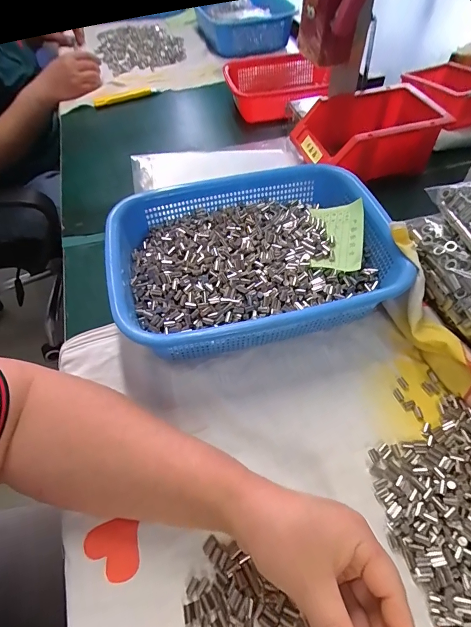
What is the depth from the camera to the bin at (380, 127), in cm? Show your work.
Edges: (296, 149), (452, 119)
Actual size parallel to the image plane ≈ 22.6 cm
Size in the image = sqrt((452 - 296)^2 + (149 - 119)^2) = 159 px
Focal length ≈ 360 px
Depth = focal length * actual size / size in the image = 360 * 22.6 / 159 = 51.2 cm
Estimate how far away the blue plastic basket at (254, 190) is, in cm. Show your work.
Edges: (107, 288), (390, 230)
Actual size parallel to the image plane ≈ 31.0 cm
Size in the image = sqrt((390 - 107)^2 + (288 - 230)^2) = 289 px
Depth = focal length * actual size / size in the image = 360 * 31.0 / 289 = 38.6 cm
